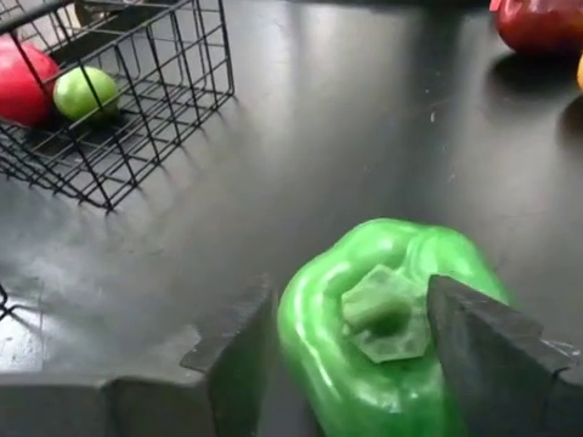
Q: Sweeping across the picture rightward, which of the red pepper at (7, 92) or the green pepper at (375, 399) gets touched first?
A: the red pepper
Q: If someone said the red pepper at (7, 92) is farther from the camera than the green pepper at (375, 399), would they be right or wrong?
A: right
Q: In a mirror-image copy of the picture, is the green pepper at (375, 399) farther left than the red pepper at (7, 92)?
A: yes
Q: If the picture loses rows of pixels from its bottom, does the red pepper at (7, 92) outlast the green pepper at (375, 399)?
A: yes
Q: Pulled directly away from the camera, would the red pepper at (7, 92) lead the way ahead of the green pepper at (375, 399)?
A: yes
